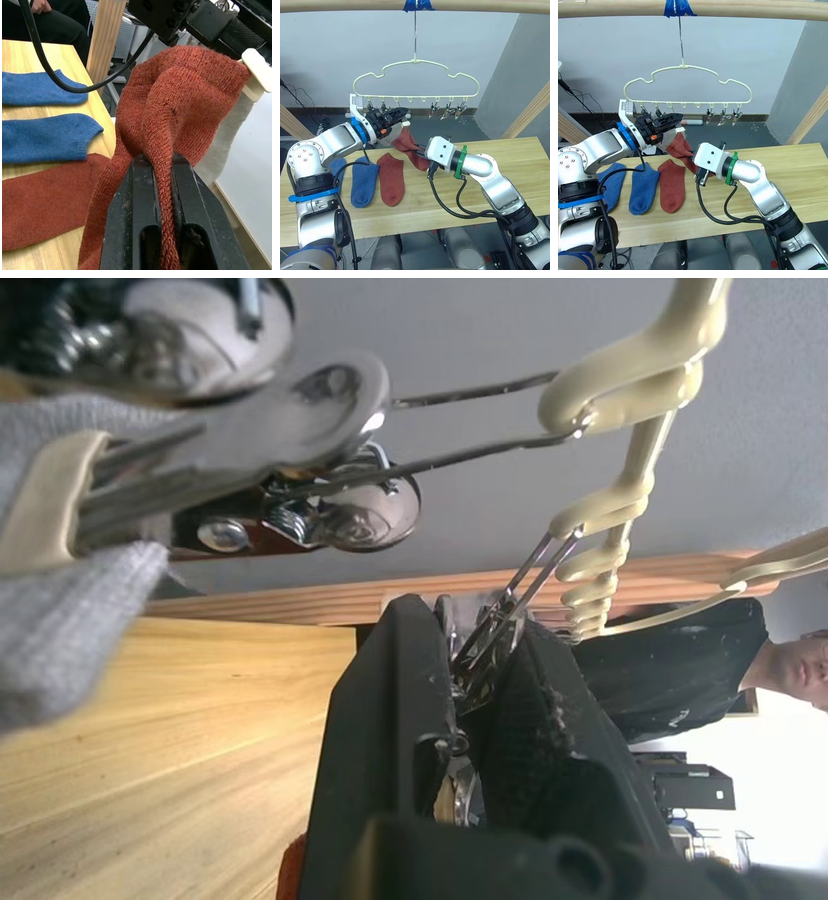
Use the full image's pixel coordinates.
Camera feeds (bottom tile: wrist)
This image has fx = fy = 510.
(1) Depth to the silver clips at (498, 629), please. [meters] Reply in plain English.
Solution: Measured from the camera, the silver clips at (498, 629) is 0.083 meters away.
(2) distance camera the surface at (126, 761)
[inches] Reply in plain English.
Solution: The surface at (126, 761) sits 10.8 inches from the camera.
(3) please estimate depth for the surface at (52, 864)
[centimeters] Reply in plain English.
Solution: From the viewpoint of this photo, the surface at (52, 864) is 22.6 centimeters away.
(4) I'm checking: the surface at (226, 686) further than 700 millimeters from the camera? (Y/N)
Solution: N.
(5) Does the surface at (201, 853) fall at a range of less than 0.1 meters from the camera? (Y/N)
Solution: N.
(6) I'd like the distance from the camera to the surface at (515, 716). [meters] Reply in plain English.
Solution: The z-distance from the camera to the surface at (515, 716) is 0.073 meters.
